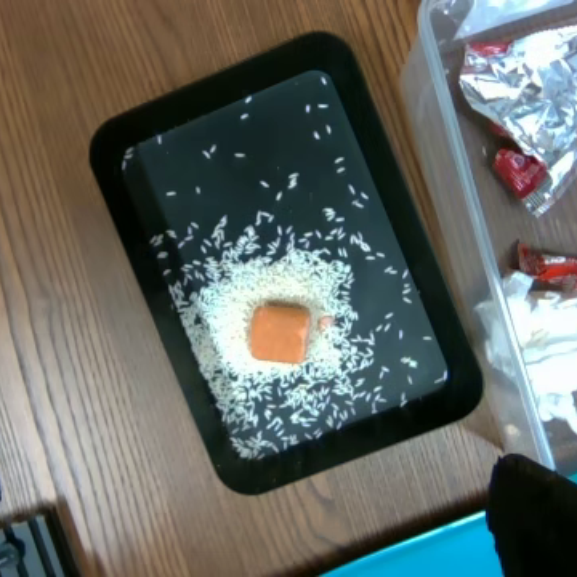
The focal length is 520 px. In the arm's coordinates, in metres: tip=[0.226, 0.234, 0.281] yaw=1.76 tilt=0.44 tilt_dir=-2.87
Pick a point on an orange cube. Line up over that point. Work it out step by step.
Orange cube: pixel (279, 327)
Going straight down, the gripper lands at: (257, 331)
Error right in the image ≈ 0.015 m
Error up in the image ≈ 0.002 m
Image right, in the arm's axes = (cos(yaw), sin(yaw)) = (cos(1.76), sin(1.76)) = (-0.188, 0.982)
Image up, in the arm's axes = (-sin(yaw), cos(yaw)) = (-0.982, -0.188)
Move = error right · image right + error up · image up = 0.015 · (-0.188, 0.982) + 0.002 · (-0.982, -0.188) = (-0.005, 0.014) m
Target = tip + move = (0.226, 0.234) + (-0.005, 0.014) = (0.221, 0.248) m
Length of the move = √((-0.005)² + 0.014²) = 0.015 m
Already lined up (within 0.02 m)? 0.015 < 0.02, so yes
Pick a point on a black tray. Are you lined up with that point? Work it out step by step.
Black tray: pixel (314, 56)
Going straight down, the gripper lands at: (257, 331)
Error right in the image ≈ 0.039 m
Error up in the image ≈ 0.192 m
Image right, in the arm's axes = (cos(yaw), sin(yaw)) = (cos(1.76), sin(1.76)) = (-0.188, 0.982)
Image up, in the arm's axes = (-sin(yaw), cos(yaw)) = (-0.982, -0.188)
Move = error right · image right + error up · image up = 0.039 · (-0.188, 0.982) + 0.192 · (-0.982, -0.188) = (-0.196, 0.002) m
Target = tip + move = (0.226, 0.234) + (-0.196, 0.002) = (0.030, 0.236) m
Length of the move = √((-0.196)² + 0.002²) = 0.196 m
Lined up (within 0.02 m)? 0.196 ≥ 0.02, so no
